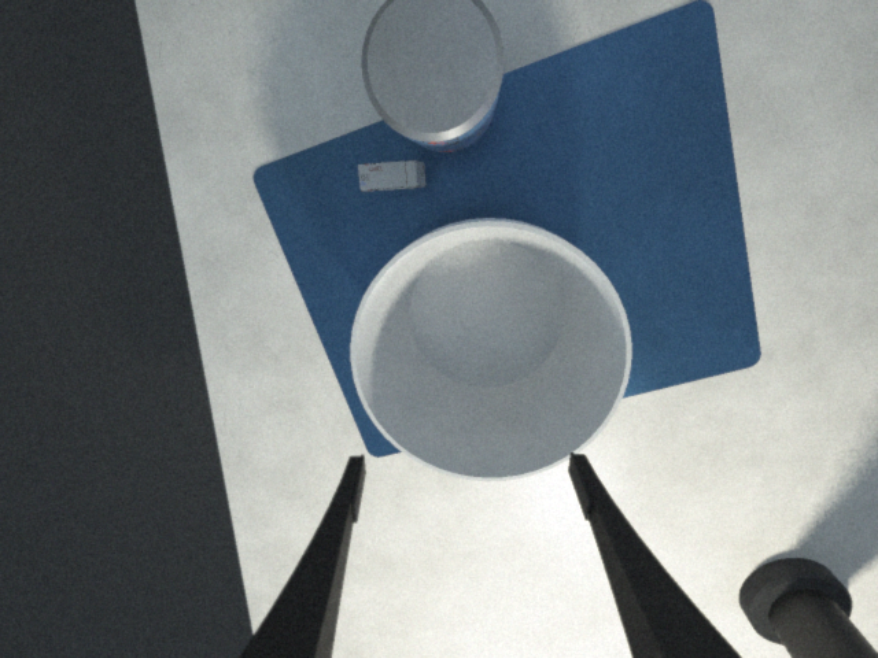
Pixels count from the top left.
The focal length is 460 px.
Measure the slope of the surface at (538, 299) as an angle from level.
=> 0 deg
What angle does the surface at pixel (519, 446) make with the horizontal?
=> 86 deg
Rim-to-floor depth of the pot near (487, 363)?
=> 10 centimeters
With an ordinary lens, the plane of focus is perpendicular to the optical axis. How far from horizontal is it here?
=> 19 deg
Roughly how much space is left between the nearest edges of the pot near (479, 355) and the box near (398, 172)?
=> 3 centimeters
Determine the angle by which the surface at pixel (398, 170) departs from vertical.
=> 89 deg
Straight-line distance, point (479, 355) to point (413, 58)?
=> 23 centimeters
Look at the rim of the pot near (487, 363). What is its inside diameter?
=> 17 centimeters
